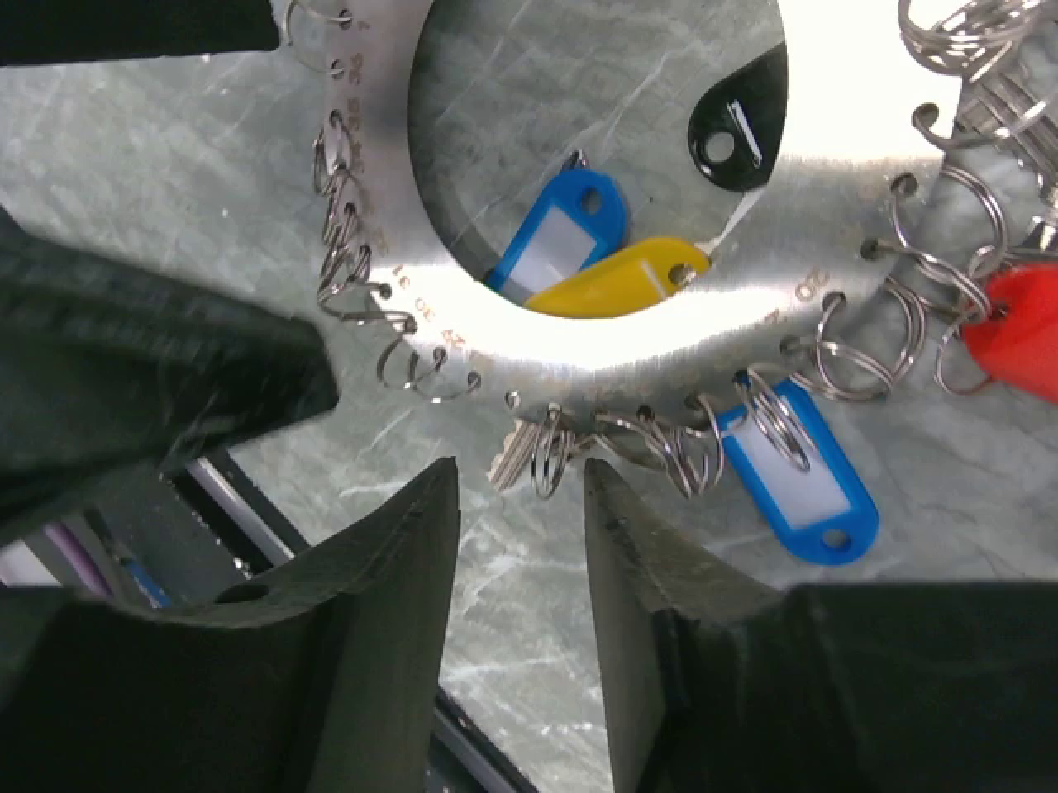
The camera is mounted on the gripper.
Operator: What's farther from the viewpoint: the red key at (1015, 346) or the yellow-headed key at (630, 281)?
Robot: yellow-headed key
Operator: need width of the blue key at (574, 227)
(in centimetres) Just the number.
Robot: 2.0
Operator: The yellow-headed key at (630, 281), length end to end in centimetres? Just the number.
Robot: 3.4
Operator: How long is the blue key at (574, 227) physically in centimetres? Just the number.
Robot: 3.3
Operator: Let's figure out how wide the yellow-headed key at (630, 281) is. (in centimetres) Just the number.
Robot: 1.3
